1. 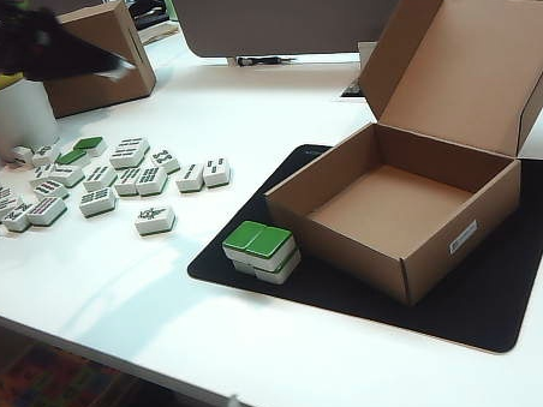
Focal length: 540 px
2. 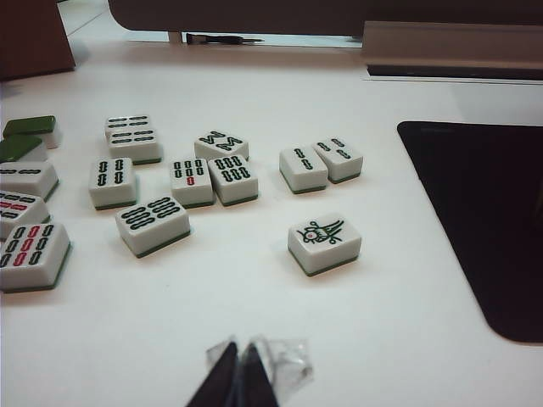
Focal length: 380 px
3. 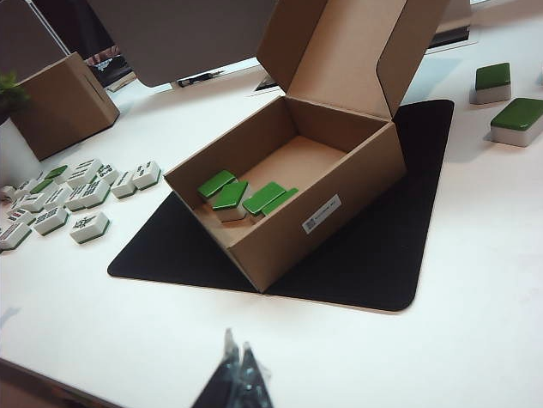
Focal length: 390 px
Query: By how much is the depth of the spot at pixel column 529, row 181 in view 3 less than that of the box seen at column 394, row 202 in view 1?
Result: 32 centimeters
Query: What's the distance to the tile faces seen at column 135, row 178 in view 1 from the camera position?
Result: 82 centimeters
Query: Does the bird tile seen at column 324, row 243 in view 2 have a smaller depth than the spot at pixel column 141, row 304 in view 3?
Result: yes
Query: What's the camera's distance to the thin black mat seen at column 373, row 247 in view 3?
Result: 33 centimeters
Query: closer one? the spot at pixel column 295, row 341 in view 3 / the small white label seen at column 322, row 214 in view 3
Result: the spot at pixel column 295, row 341 in view 3
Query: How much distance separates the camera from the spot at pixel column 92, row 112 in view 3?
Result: 96 centimeters
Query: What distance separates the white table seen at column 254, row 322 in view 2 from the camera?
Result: 24 centimeters
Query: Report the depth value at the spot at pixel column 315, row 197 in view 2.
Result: 34 centimeters
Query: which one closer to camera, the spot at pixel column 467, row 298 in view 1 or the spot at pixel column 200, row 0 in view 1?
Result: the spot at pixel column 467, row 298 in view 1
